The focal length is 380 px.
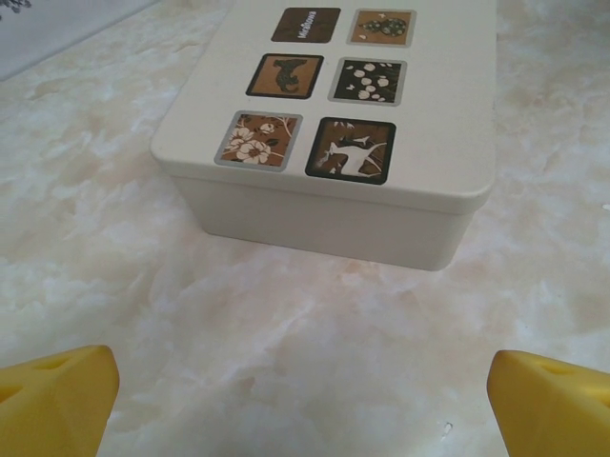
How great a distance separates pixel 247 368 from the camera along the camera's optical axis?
0.718ft

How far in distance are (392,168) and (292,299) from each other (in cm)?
10.7

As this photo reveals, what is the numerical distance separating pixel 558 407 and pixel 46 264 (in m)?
0.32

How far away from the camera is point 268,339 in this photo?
8.91 inches

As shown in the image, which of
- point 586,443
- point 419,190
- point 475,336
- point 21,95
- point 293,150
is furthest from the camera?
point 21,95

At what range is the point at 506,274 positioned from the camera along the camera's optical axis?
227mm

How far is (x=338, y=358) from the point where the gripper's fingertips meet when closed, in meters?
0.13

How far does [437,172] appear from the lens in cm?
17.1

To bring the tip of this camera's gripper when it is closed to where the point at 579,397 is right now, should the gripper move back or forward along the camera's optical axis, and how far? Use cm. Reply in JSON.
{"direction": "back", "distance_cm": 2.7}

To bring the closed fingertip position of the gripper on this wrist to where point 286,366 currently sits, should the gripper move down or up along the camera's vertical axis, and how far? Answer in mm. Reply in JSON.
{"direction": "down", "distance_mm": 44}

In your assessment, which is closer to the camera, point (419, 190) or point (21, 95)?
point (419, 190)

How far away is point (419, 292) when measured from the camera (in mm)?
229

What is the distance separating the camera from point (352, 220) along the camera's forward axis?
0.20 meters

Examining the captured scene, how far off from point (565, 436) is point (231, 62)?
0.779ft

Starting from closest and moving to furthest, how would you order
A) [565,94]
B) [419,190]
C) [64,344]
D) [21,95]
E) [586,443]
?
[586,443], [419,190], [64,344], [565,94], [21,95]

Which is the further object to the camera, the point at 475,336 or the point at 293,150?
the point at 475,336

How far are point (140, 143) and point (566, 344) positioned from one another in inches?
13.58

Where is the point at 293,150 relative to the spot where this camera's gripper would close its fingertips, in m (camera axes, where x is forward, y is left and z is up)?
(0.095, 0.004, 0.075)

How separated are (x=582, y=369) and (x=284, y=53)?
217 mm

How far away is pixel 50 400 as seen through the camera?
7.1 cm

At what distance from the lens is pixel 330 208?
0.654 ft

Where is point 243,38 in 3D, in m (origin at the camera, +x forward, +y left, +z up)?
(0.245, 0.036, 0.127)

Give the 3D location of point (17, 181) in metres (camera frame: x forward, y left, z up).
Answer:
(0.329, 0.249, 0.045)

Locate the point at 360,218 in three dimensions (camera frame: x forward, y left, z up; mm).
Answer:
(200, -33, 7)

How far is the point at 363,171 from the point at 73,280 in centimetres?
22.2

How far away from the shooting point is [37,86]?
0.40m

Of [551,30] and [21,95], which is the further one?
[21,95]
